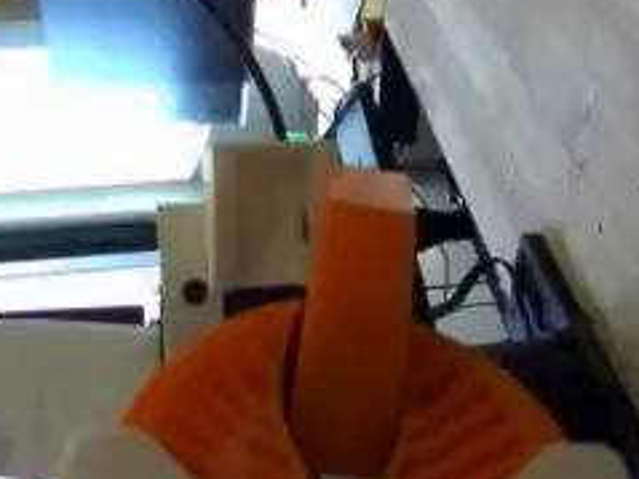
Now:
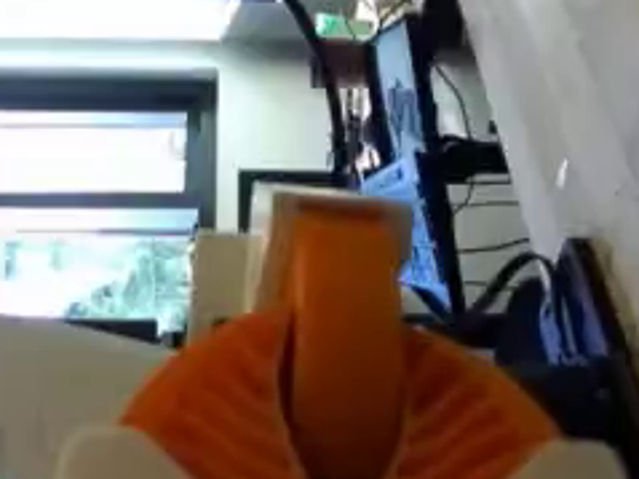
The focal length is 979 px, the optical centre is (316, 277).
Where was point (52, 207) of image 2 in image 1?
hidden
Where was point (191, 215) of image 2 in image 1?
hidden
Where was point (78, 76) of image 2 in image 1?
[54, 225]
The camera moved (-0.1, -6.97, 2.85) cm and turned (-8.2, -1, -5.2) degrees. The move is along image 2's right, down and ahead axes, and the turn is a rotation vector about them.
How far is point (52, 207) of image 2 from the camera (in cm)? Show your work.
Same point in image 1: hidden, so can't triangulate
Depth ≈ 372.4 cm
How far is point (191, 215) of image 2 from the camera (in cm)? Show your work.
Same point in image 1: hidden, so can't triangulate
Depth ≈ 373.1 cm
